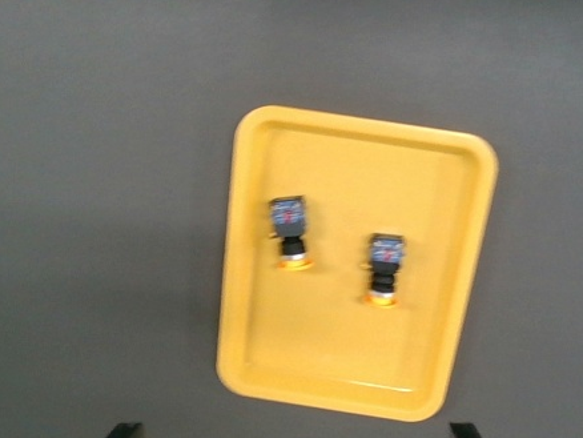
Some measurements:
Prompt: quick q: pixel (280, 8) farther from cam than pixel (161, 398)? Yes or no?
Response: no

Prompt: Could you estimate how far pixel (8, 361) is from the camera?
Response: about 67.0 cm

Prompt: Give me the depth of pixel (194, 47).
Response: about 55.6 cm

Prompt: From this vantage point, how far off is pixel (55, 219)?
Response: about 61.9 cm

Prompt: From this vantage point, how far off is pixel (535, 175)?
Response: about 53.4 cm

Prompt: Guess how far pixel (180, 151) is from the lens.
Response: about 58.1 cm

